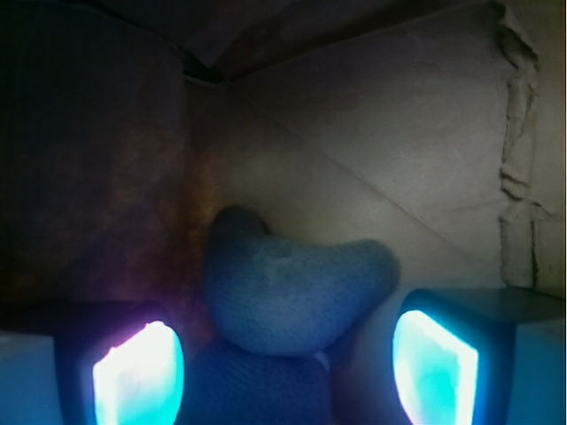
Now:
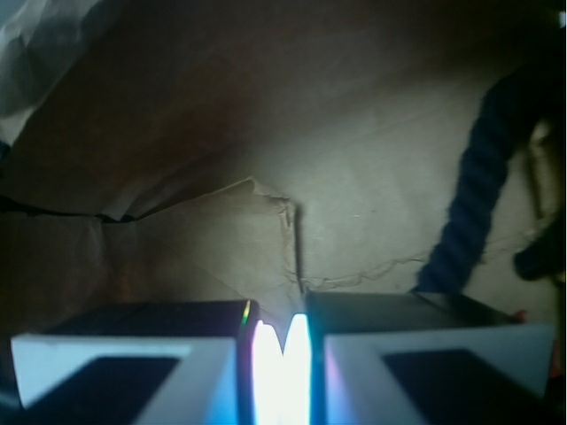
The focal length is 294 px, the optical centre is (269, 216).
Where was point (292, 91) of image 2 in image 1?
out of view
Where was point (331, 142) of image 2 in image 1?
out of view
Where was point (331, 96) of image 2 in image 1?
out of view
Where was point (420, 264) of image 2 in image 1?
out of view
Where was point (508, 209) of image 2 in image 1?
out of view
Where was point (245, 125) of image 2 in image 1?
out of view
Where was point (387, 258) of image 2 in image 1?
out of view
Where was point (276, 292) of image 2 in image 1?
[477, 216]
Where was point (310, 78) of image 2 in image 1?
out of view
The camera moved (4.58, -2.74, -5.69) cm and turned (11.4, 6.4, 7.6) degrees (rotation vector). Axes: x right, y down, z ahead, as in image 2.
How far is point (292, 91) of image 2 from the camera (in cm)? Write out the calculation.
In image 1: out of view, so can't triangulate
Depth by eye ≈ 12.6 cm
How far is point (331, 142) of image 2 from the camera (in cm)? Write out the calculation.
In image 1: out of view, so can't triangulate
Depth by eye ≈ 13.7 cm
